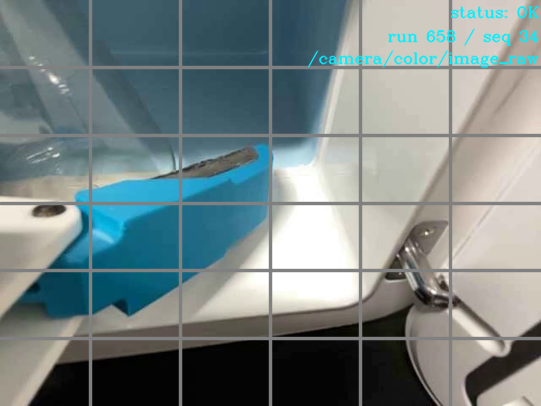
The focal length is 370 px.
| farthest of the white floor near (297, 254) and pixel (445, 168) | the white floor near (297, 254) |
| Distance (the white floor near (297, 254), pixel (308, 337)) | 3.9 centimetres |
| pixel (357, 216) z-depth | 15.0 centimetres |
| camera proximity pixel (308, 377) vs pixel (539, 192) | pixel (539, 192) |
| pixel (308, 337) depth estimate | 16.8 centimetres |
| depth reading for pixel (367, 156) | 14.0 centimetres |
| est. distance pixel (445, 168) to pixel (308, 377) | 10.6 centimetres |
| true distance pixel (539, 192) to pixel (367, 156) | 6.1 centimetres |
